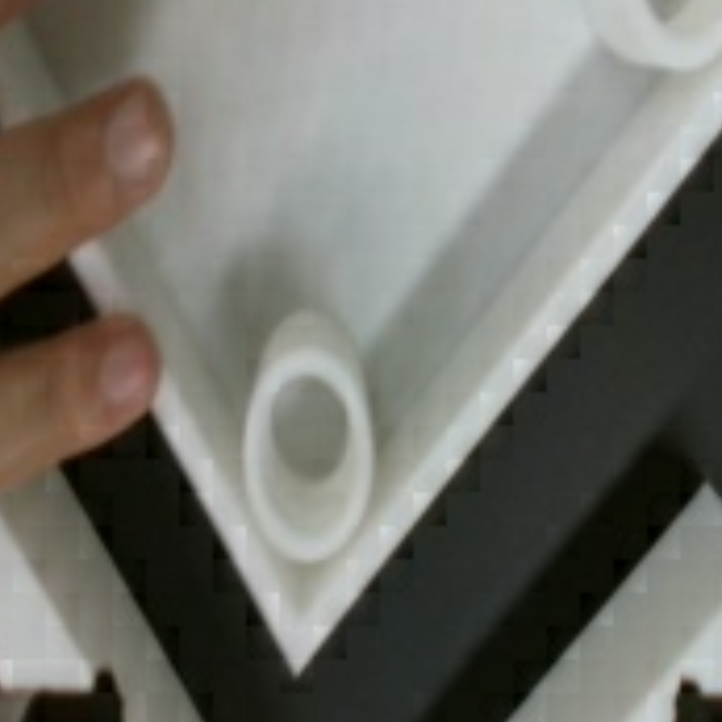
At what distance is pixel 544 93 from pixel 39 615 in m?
0.151

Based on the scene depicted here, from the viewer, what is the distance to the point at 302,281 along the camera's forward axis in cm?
18.2

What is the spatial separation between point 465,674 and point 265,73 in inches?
4.63

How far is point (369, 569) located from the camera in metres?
0.180

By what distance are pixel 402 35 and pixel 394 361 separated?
50 millimetres

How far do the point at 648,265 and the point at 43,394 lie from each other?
158 mm

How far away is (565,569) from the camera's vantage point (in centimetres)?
20.2

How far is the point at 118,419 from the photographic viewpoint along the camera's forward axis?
151mm

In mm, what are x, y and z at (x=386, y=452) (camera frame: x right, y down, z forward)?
(7, 15, 189)

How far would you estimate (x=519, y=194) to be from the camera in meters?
0.182

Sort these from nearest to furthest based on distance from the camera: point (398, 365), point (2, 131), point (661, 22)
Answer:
point (2, 131) → point (661, 22) → point (398, 365)

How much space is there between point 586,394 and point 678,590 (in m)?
0.040

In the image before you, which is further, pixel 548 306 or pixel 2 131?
pixel 548 306

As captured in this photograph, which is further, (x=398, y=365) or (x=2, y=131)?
(x=398, y=365)

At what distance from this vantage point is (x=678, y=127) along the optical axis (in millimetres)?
166

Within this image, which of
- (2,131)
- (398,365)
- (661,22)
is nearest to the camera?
(2,131)

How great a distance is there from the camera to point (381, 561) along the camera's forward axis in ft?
0.649

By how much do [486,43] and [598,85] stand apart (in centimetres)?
3.1

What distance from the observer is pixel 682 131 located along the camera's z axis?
6.51 inches

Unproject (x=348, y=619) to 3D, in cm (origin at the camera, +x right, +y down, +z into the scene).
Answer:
(-0.4, 4.4, 20.0)

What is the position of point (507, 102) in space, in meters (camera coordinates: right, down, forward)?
(0.039, -0.039, 0.178)

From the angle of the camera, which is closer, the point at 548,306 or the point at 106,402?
the point at 106,402

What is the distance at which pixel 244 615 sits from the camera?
0.648ft
